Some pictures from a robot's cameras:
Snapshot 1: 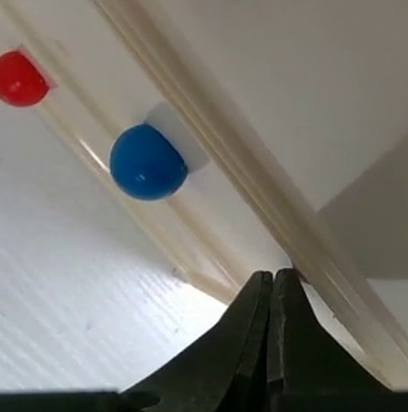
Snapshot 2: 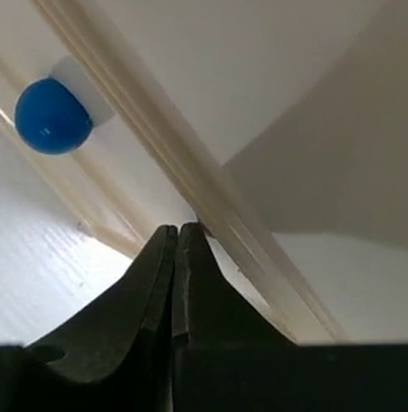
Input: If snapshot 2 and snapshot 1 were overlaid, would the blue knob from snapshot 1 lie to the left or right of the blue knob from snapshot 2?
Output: right
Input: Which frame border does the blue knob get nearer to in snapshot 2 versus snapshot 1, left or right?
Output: left
